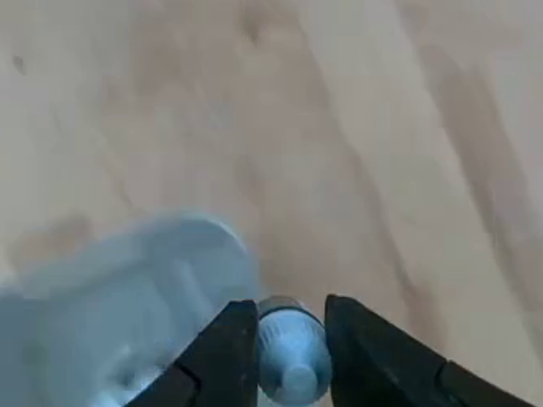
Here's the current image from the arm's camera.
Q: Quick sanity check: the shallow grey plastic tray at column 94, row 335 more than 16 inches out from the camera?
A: No
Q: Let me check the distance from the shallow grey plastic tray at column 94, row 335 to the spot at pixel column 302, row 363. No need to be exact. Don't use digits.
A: Eight inches
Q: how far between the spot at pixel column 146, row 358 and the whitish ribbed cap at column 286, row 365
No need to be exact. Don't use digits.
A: Seven inches
